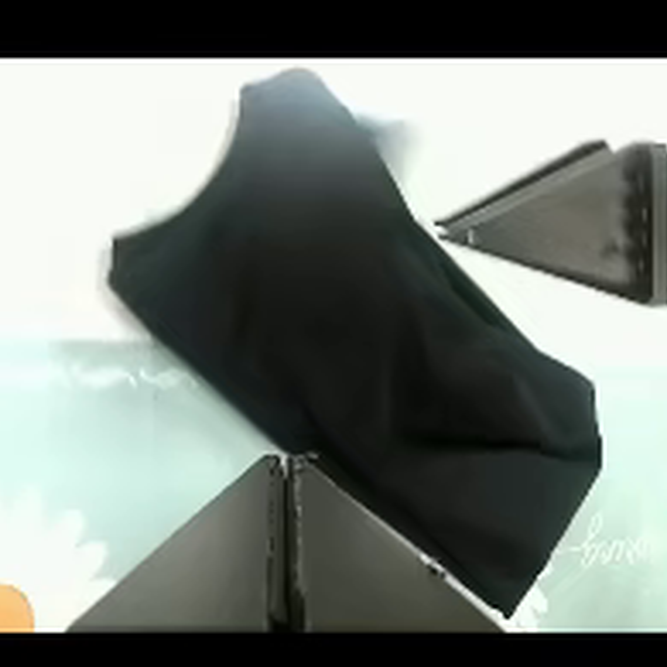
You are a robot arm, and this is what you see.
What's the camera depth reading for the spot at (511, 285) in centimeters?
60.6 centimetres

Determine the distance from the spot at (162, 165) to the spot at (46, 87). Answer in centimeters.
7.1 centimetres

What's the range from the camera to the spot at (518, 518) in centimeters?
51.1 centimetres

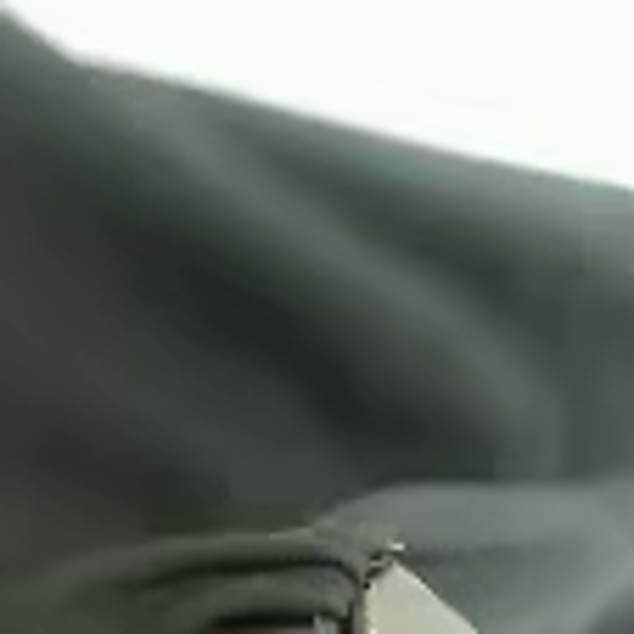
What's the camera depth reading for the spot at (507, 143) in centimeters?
34.6 centimetres

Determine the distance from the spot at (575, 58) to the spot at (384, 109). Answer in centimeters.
7.5 centimetres

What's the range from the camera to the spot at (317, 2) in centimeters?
29.2 centimetres

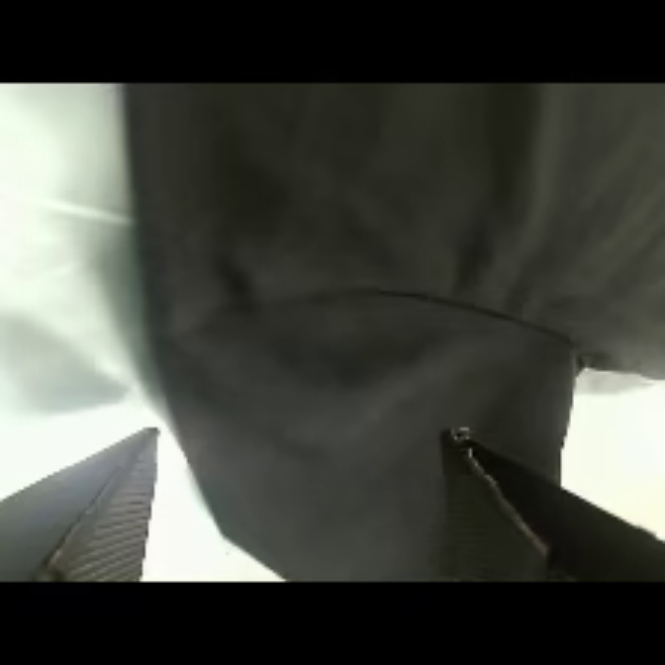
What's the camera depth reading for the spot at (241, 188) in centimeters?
16.0 centimetres

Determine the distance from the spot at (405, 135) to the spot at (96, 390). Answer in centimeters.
10.1 centimetres

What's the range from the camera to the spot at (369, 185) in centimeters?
18.6 centimetres

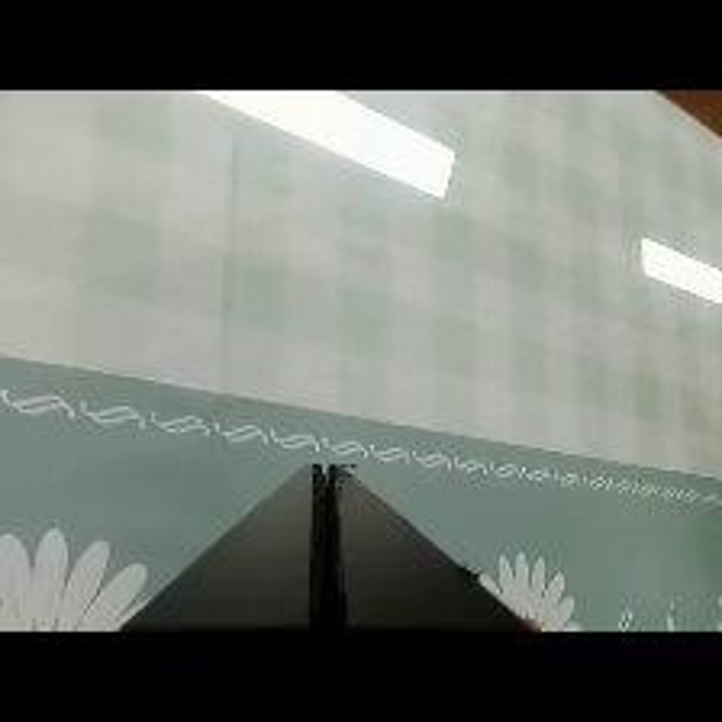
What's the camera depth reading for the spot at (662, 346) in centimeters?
68.6 centimetres

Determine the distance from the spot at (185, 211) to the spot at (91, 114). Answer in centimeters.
6.4 centimetres

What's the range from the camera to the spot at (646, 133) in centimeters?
73.7 centimetres

